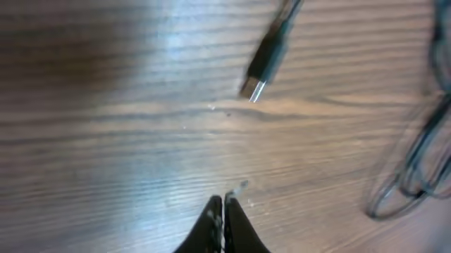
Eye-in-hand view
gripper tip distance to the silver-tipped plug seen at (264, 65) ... 9.0 cm
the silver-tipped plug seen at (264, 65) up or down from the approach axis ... up
